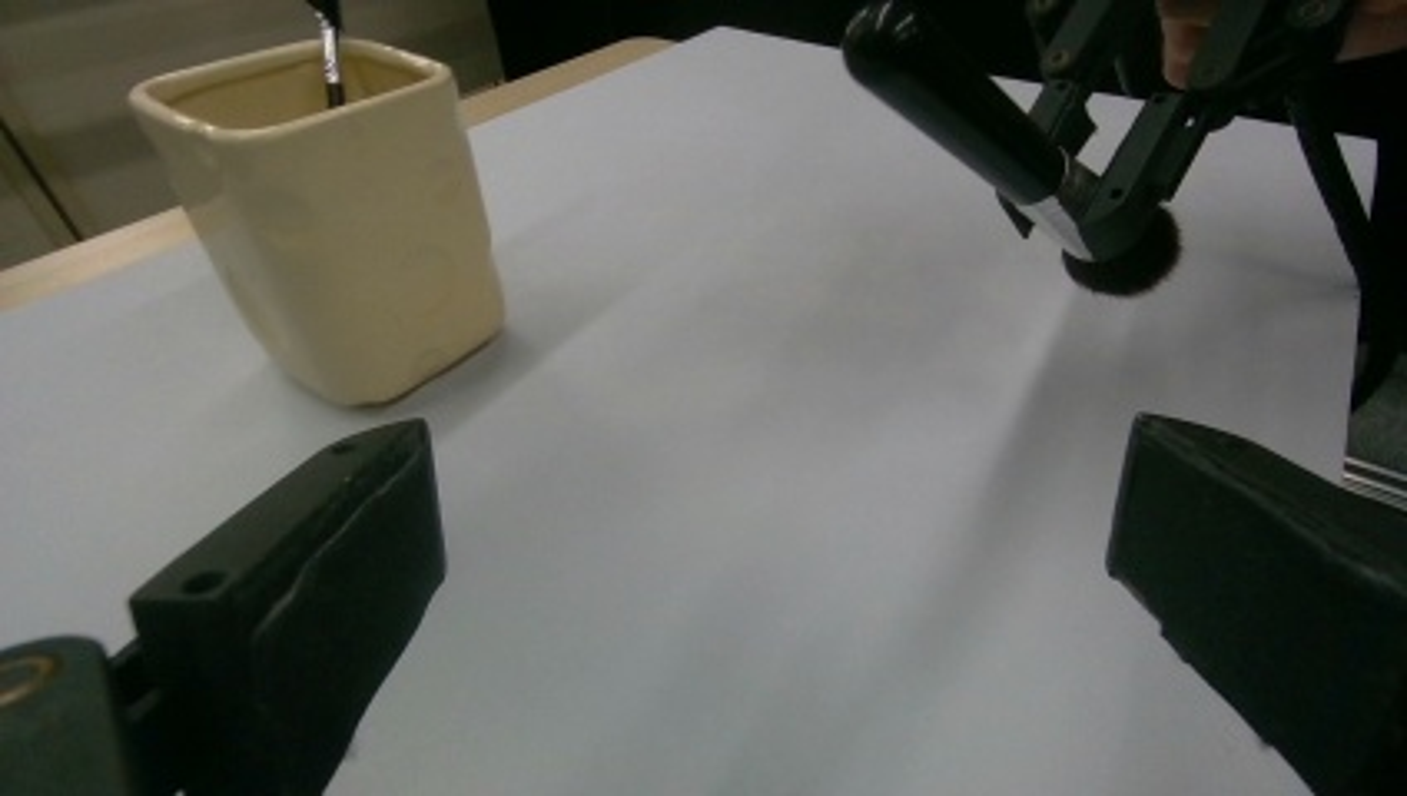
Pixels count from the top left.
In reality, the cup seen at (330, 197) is 99 mm wide.
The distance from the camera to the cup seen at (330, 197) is 218 mm.
